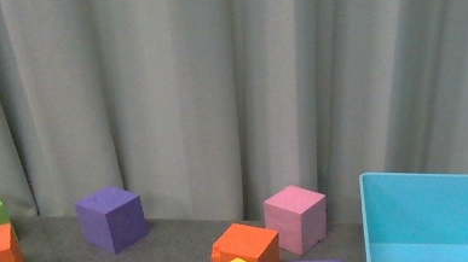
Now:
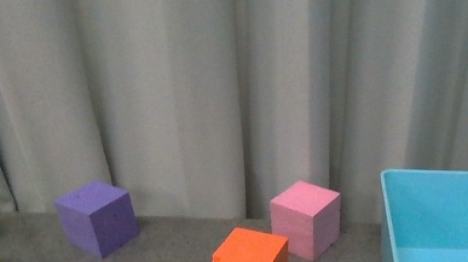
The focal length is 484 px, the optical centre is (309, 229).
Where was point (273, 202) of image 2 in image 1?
[267, 202]
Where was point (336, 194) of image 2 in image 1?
[322, 196]
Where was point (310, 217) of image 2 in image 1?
[298, 215]
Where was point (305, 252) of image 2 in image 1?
[294, 247]
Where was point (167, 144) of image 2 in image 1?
[173, 153]
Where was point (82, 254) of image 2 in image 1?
[98, 250]
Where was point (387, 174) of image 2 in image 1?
[365, 177]
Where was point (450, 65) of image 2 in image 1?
[421, 83]
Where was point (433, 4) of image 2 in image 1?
[403, 30]
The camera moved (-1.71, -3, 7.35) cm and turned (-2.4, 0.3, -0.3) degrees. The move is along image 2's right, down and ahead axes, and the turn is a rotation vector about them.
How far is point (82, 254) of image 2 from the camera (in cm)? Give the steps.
Same point in image 1: (98, 250)
Lens distortion: small
With the camera's turn undone = (98, 250) rotated by (2.4, -0.3, 0.3) degrees = (95, 229)
Parallax in y = 229 - 254 = -25 px
Pixels from centre = 229 - 229 = 0 px
Depth = (focal length × move down - pixels from centre × move ahead) / parallax = (484 × (-3) - 0 × 7.35) / (-25) = (-1452 - 0) / (-25) = -1452 / (-25) = 58.1 cm
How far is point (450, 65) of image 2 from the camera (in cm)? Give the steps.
Same point in image 1: (421, 83)
Lens distortion: small
With the camera's turn undone = (421, 83) rotated by (2.4, -0.3, 0.3) degrees = (421, 61)
Parallax in x = 421 - 450 = -29 px
Pixels from centre = 421 - 309 = 112 px
Depth = (focal length × move right - pixels from centre × move ahead) / parallax = (484 × (-1.71) - 112 × 7.35) / (-29) = (-827.64 - 823.2) / (-29) = -1650.84 / (-29) = 56.9 cm
